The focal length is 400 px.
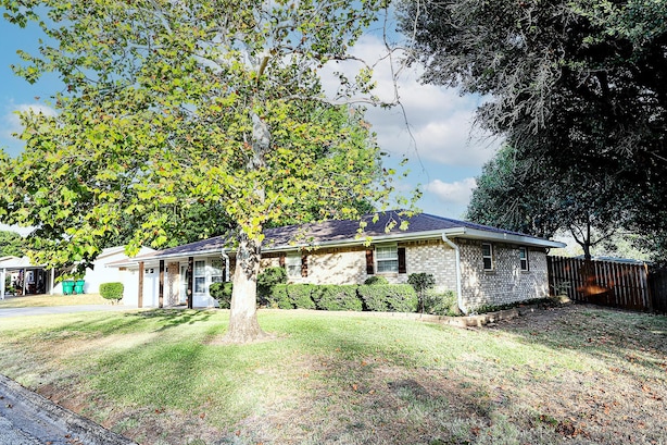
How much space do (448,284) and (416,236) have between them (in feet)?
6.21

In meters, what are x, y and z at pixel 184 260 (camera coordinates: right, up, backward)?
(-8.34, -2.13, -22.30)

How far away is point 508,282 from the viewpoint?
1647 centimetres

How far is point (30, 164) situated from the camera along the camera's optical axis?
5.35 m

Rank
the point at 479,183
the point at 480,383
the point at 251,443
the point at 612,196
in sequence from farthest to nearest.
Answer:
the point at 479,183
the point at 612,196
the point at 480,383
the point at 251,443

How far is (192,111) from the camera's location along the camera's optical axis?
9117mm

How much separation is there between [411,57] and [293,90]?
13.2ft

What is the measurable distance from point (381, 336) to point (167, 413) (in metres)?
4.99

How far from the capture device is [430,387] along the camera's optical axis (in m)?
5.71

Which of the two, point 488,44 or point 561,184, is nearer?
point 488,44

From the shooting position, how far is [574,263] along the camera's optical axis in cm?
1980

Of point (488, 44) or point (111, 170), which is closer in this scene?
point (111, 170)

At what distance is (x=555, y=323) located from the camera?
12.3m

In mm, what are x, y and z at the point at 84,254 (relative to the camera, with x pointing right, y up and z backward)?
(-3712, -471, -5933)

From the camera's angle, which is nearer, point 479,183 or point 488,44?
point 488,44

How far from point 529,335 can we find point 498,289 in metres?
5.56

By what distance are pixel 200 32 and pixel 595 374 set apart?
986cm

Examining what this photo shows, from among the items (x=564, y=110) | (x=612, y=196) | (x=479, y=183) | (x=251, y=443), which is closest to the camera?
(x=251, y=443)

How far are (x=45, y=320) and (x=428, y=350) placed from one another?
15028 millimetres

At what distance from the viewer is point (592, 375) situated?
6.56 metres

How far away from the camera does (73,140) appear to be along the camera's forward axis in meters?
6.61

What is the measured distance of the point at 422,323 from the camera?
11.1 m

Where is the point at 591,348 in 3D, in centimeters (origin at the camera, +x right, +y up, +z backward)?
(550, -269, -860)
